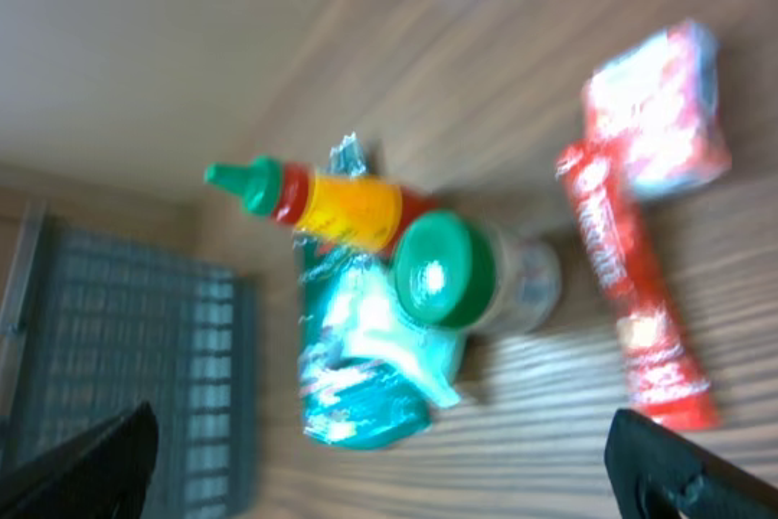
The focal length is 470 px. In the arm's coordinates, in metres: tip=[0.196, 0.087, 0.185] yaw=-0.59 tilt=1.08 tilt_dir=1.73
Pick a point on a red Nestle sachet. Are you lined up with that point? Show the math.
Red Nestle sachet: at (669, 384)
Spot straight below the gripper: (722, 409)
Error right in the picture ≈ -0.014 m
Error up in the picture ≈ 0.011 m
Picture right, in the arm's axes = (cos(yaw), sin(yaw)) = (cos(-0.59), sin(-0.59)) = (0.831, -0.556)
Picture up, in the arm's axes = (-sin(yaw), cos(yaw)) = (0.556, 0.831)
Move = error right * picture right + error up * picture up = -0.014 * (0.831, -0.556) + 0.011 * (0.556, 0.831) = (-0.006, 0.017) m
Target = tip + move = (0.196, 0.087) + (-0.006, 0.017) = (0.190, 0.104) m
Length of the move = sqrt((-0.006)^2 + 0.017^2) = 0.018 m
Lined up (within 0.02 m)? 0.018 < 0.02, so yes
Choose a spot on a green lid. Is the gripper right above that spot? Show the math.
Green lid: at (441, 261)
Spot straight below the gripper: (722, 409)
Error right in the picture ≈ -0.097 m
Error up in the picture ≈ 0.076 m
Picture right, in the arm's axes = (cos(yaw), sin(yaw)) = (cos(-0.59), sin(-0.59)) = (0.831, -0.556)
Picture up, in the arm's axes = (-sin(yaw), cos(yaw)) = (0.556, 0.831)
Move = error right * picture right + error up * picture up = -0.097 * (0.831, -0.556) + 0.076 * (0.556, 0.831) = (-0.038, 0.117) m
Target = tip + move = (0.196, 0.087) + (-0.038, 0.117) = (0.158, 0.204) m
Length of the move = sqrt((-0.038)^2 + 0.117^2) = 0.123 m
Lined up (within 0.02 m)? 0.123 >= 0.02, so no
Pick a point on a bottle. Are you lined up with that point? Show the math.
Bottle: at (359, 211)
Spot straight below the gripper: (722, 409)
Error right in the picture ≈ -0.183 m
Error up in the picture ≈ 0.133 m
Picture right, in the arm's axes = (cos(yaw), sin(yaw)) = (cos(-0.59), sin(-0.59)) = (0.831, -0.556)
Picture up, in the arm's axes = (-sin(yaw), cos(yaw)) = (0.556, 0.831)
Move = error right * picture right + error up * picture up = -0.183 * (0.831, -0.556) + 0.133 * (0.556, 0.831) = (-0.078, 0.212) m
Target = tip + move = (0.196, 0.087) + (-0.078, 0.212) = (0.118, 0.299) m
Length of the move = sqrt((-0.078)^2 + 0.212^2) = 0.226 m
Lined up (within 0.02 m)? 0.226 >= 0.02, so no
